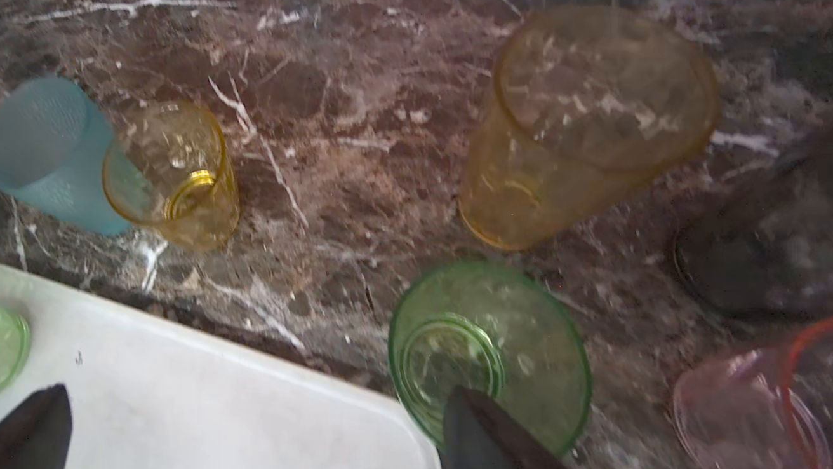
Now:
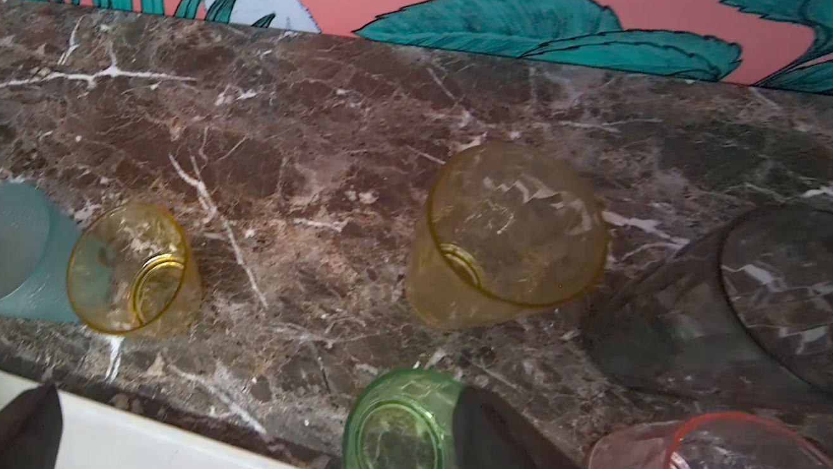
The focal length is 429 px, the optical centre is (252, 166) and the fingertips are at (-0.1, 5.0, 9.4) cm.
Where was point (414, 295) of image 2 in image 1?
[469, 213]
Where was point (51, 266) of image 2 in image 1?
[87, 158]
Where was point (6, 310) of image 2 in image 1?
[44, 202]
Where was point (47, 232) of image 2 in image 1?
[83, 120]
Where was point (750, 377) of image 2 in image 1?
out of view
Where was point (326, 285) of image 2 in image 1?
[372, 203]
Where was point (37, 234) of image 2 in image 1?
[74, 119]
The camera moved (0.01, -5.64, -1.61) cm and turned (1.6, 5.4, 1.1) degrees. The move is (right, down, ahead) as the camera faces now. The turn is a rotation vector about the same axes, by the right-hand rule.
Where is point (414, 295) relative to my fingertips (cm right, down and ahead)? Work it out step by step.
In image 1: (469, 213)
Lens distortion: small
Corrected for the turn = (469, 213) rotated by (-1.6, -5.4, -1.1) degrees = (422, 219)
Shift in y = 219 - 295 = -76 px
Pixels from centre = 219 - 166 = 53 px
Depth = (focal length * move down - pixels from centre * move ahead) / shift = (429 * (-5.64) - 53 * (-1.61)) / (-76) = (-2419.56 - (-85.33)) / (-76) = -2334.23 / (-76) = 30.7 cm
Right of the camera ≈ 11.6 cm
Down from the camera ≈ 8.6 cm
Offset = (right, down, depth) - fingertips = (11.6, 8.6, 30.7) - (-0.1, 5.0, 9.4) = (11.7, 3.6, 21.3) cm
Between the fingers? no
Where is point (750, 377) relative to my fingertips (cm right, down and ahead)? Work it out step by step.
In image 1: out of view, so can't triangulate
Estimated depth ≈ 19.6 cm
Right of the camera ≈ 22.9 cm
Down from the camera ≈ 9.0 cm
Offset = (right, down, depth) - fingertips = (22.9, 9.0, 19.6) - (-0.1, 5.0, 9.4) = (23.0, 4.0, 10.2) cm
Between the fingers? no
